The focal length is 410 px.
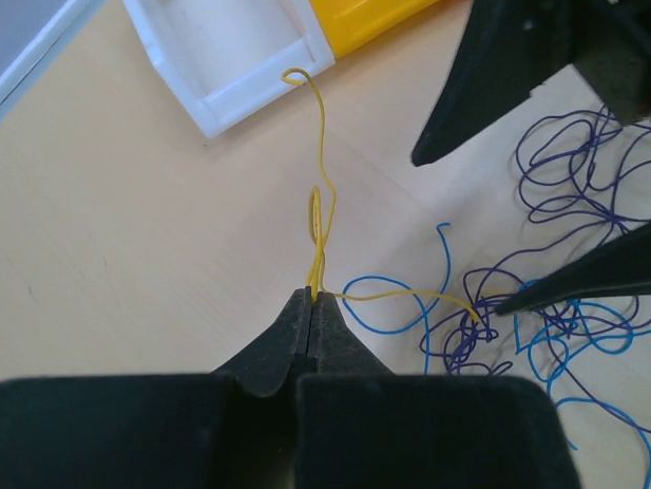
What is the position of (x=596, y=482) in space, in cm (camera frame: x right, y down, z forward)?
(18.3, 16.0, 27.0)

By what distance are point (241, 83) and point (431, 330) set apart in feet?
0.779

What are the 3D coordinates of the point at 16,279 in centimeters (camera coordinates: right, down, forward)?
(-28.8, 3.2, 38.4)

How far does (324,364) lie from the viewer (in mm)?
81

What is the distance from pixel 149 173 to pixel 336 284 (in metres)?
0.199

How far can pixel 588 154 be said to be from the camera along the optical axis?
0.305 metres

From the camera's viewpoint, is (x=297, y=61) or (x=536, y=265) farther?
(x=297, y=61)

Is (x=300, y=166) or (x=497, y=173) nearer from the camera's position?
(x=497, y=173)

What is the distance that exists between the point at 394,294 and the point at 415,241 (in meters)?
0.044

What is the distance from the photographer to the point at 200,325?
0.341 meters

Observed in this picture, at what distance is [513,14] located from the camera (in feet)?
0.471

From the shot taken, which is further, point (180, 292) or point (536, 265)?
point (180, 292)

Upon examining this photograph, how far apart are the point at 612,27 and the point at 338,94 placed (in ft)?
0.784

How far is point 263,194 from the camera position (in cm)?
35.0

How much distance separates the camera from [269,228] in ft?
1.129

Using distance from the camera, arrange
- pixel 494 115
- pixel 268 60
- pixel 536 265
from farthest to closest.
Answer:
pixel 268 60
pixel 536 265
pixel 494 115

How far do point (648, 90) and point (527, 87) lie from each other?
0.049 metres

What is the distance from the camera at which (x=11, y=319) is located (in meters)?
0.378

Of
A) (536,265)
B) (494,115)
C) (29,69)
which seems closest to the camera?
(494,115)

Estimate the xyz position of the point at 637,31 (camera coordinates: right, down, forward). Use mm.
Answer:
(98, -67, 128)

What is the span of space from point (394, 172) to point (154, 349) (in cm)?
24.7

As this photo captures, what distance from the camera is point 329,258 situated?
1.083 ft

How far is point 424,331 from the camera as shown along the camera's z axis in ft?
1.006
